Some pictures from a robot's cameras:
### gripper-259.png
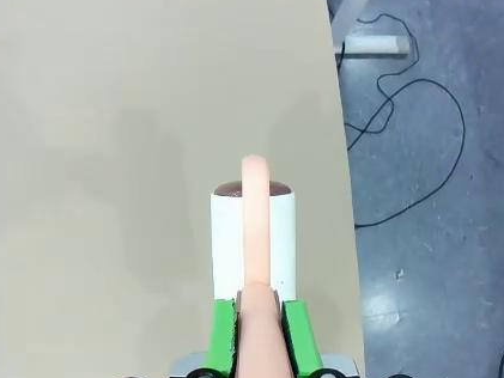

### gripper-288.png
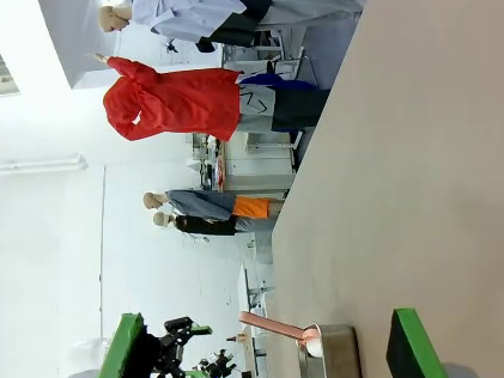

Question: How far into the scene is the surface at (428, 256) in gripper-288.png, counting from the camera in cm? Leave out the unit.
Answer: 39.2

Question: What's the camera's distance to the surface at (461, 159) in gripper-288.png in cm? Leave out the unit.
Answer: 33.6

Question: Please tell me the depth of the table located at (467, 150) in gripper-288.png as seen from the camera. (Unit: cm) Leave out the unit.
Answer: 32.6

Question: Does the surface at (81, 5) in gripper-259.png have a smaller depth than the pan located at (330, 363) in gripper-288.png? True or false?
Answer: true

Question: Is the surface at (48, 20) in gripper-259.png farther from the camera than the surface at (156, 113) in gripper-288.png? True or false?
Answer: false

